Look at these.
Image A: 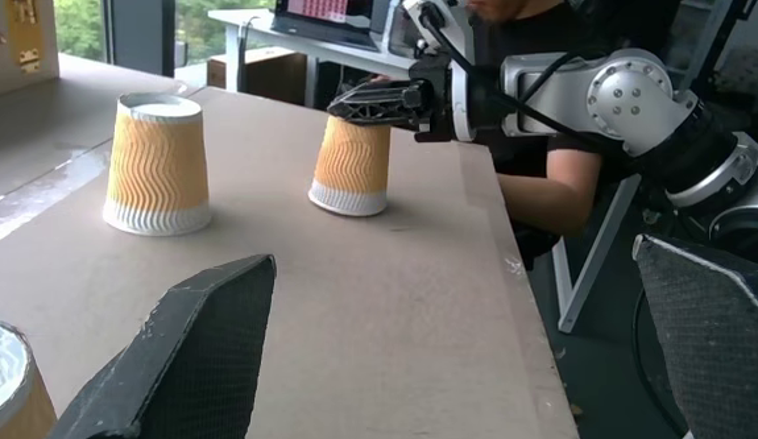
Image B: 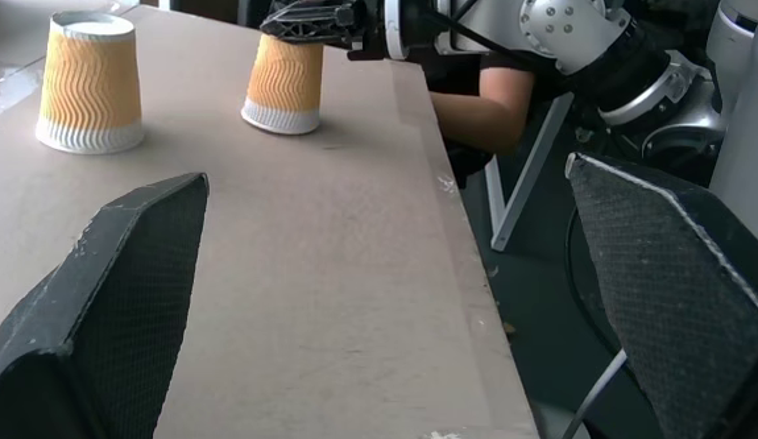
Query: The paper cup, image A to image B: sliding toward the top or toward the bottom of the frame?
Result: toward the top
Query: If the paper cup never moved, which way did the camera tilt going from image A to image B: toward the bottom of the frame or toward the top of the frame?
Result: toward the bottom of the frame
